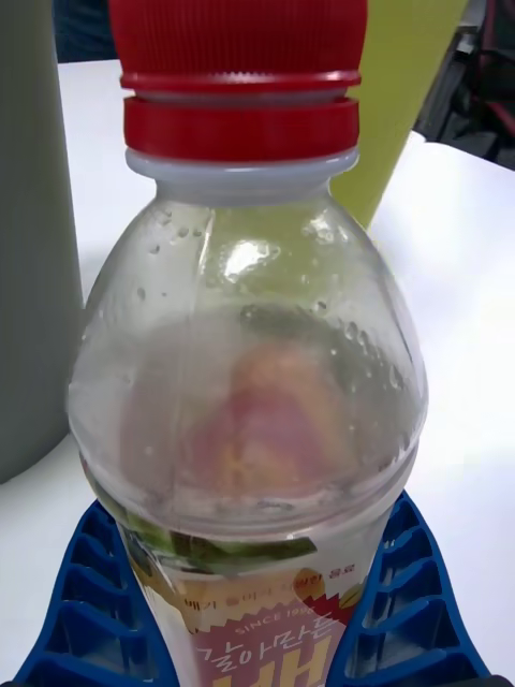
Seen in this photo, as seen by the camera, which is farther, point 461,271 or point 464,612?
point 461,271

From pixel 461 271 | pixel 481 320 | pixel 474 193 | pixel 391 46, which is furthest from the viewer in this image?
pixel 474 193

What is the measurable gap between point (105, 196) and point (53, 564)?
366mm

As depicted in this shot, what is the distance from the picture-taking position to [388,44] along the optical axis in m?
0.228

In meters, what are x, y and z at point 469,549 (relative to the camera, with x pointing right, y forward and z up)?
(0.117, 0.229, -0.111)

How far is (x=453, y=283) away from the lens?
40.4 cm

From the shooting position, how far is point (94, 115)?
0.622m

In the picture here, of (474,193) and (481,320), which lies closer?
(481,320)

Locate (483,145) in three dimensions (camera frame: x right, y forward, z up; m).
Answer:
(1.035, 1.900, 0.911)

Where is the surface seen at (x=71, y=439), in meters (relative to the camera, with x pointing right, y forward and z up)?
(-0.114, 0.259, -0.058)

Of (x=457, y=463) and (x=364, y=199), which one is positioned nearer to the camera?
(x=457, y=463)

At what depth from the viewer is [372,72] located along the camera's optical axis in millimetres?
236

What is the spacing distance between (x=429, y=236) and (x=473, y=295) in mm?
103

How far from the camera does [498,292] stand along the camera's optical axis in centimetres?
40.0

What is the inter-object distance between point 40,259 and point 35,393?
0.245ft

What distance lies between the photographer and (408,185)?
21.93 inches

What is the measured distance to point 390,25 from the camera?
8.62 inches

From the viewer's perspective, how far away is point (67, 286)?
0.670 feet

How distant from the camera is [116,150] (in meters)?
0.535

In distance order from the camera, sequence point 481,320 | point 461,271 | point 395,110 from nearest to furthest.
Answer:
1. point 395,110
2. point 481,320
3. point 461,271

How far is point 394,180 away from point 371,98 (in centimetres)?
34.8

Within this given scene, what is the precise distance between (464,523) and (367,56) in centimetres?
26.6

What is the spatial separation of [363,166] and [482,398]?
18.6 centimetres
